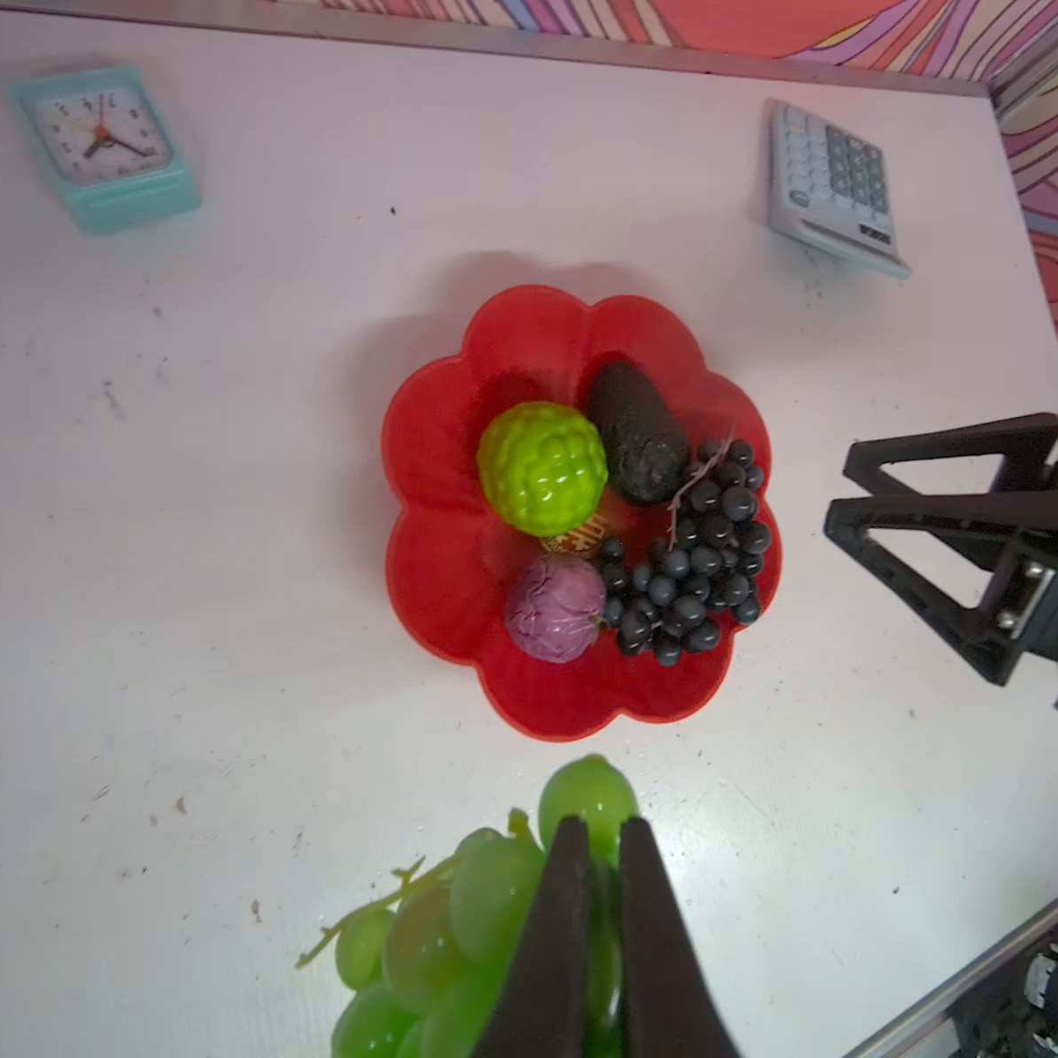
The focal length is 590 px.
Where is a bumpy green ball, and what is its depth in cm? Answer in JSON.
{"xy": [538, 453], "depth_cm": 32.6}
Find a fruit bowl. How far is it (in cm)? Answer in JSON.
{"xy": [538, 346], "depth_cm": 37.4}
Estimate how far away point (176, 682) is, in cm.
30.5
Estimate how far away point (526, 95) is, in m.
0.426
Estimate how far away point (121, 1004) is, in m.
0.281
